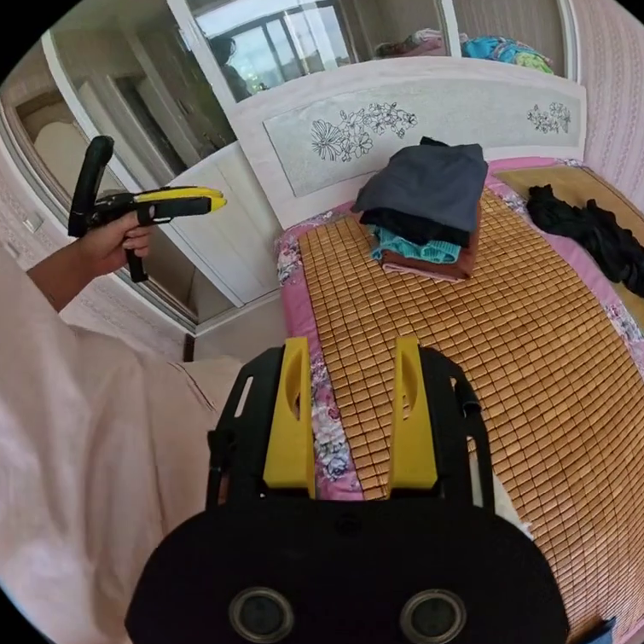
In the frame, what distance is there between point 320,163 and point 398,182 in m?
0.392

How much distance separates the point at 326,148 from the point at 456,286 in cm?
60.1

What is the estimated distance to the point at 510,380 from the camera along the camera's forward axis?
36.6 centimetres

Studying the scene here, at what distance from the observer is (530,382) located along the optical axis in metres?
0.347

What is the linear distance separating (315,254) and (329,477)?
608 mm

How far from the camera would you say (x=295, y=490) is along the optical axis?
0.056m

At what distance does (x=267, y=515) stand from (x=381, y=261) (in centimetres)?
64.0

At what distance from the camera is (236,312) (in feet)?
4.633

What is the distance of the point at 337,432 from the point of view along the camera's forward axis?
44.2cm

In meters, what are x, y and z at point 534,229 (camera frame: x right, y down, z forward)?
(0.642, -0.304, 0.519)

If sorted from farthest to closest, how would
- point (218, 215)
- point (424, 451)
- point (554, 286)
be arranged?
point (218, 215) → point (554, 286) → point (424, 451)

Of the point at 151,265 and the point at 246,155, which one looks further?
the point at 151,265

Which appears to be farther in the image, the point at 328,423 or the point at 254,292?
the point at 254,292

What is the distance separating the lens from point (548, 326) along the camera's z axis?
381 millimetres

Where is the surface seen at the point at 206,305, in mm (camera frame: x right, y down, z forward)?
(-780, -115, 1530)

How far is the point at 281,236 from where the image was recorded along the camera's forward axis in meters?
0.857

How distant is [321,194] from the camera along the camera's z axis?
0.798 m

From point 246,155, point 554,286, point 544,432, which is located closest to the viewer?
point 544,432

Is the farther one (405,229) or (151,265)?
(151,265)

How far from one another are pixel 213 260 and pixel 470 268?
1.037 meters

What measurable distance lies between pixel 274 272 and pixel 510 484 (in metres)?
1.236

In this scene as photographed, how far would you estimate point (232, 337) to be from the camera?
134.3 centimetres

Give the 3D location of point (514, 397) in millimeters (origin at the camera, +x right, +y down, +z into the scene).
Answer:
(368, 143, 348)
